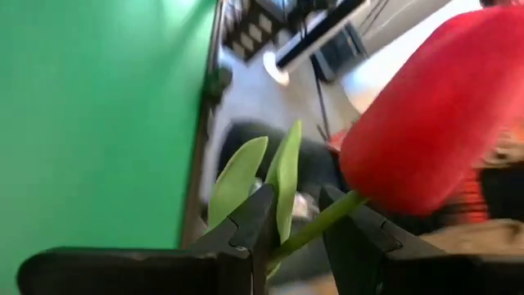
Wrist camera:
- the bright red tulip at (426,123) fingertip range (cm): 6
